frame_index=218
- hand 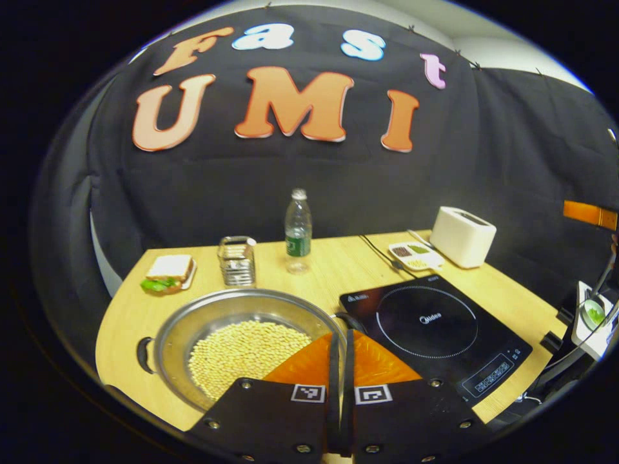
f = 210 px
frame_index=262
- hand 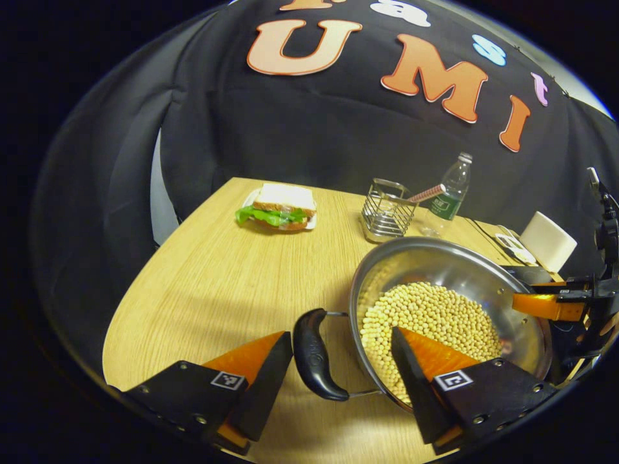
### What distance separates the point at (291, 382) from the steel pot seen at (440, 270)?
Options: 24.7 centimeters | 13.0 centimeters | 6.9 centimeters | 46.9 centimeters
24.7 centimeters

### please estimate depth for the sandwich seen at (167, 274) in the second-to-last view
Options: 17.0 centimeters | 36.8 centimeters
36.8 centimeters

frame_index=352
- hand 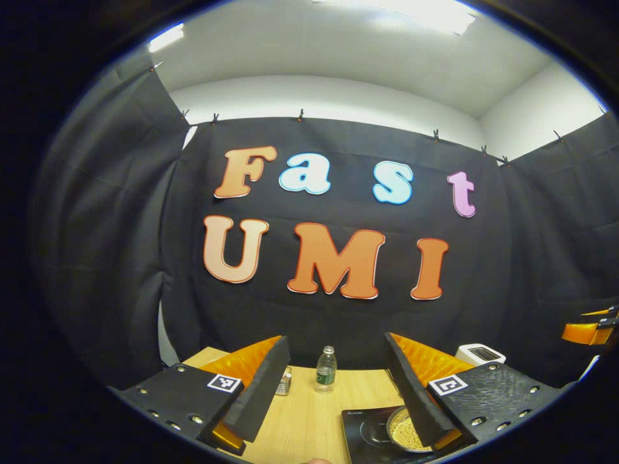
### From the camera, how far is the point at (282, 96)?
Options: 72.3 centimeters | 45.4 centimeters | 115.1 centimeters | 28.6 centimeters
115.1 centimeters

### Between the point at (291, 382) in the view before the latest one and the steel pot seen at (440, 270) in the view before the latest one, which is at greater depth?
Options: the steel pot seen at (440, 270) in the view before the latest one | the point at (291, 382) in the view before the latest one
the steel pot seen at (440, 270) in the view before the latest one

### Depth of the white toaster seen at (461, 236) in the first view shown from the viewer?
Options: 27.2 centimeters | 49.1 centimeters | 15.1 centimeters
49.1 centimeters

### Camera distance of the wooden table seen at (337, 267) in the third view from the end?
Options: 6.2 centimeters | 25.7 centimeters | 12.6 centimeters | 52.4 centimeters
52.4 centimeters

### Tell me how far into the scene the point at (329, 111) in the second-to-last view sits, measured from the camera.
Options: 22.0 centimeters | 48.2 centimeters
48.2 centimeters

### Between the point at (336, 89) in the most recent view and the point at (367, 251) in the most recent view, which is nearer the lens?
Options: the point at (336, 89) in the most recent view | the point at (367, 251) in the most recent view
the point at (367, 251) in the most recent view

